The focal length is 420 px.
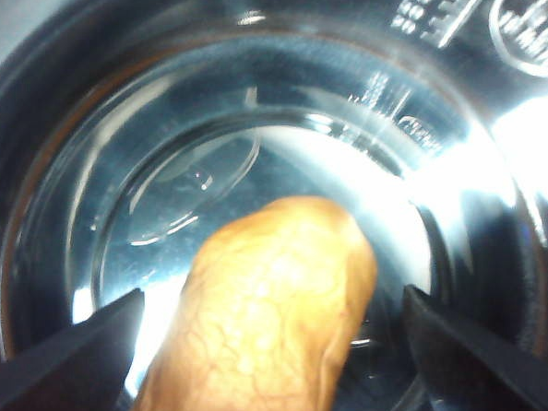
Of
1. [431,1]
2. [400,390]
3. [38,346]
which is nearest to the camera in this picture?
[38,346]

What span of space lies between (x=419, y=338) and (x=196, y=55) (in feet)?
0.38

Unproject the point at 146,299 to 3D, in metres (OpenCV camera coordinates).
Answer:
(-0.049, 0.036, 0.162)

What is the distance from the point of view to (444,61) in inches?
4.90

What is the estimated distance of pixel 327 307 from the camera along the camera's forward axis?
96 mm

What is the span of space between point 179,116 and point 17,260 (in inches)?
3.07

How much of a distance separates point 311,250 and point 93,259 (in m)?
0.10

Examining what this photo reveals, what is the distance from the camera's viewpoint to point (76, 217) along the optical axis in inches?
6.28

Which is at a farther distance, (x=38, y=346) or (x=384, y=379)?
(x=384, y=379)

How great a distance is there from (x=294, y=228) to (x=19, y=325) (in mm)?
114

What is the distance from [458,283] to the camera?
14.8 cm

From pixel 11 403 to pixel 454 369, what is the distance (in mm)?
89

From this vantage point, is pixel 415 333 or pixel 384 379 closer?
pixel 415 333

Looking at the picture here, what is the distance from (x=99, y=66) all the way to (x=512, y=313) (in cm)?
15.8

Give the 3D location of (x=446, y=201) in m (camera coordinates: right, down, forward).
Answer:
(0.061, -0.001, 0.148)

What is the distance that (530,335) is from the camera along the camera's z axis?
0.428 ft

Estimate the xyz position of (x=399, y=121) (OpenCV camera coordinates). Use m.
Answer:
(0.044, -0.030, 0.148)

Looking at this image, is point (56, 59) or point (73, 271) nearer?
point (56, 59)

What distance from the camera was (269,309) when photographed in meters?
0.09

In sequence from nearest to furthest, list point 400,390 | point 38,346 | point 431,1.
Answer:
point 38,346
point 431,1
point 400,390

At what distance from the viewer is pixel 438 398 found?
10.4 centimetres

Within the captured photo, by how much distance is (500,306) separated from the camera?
13.8 centimetres

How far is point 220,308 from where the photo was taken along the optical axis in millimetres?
95
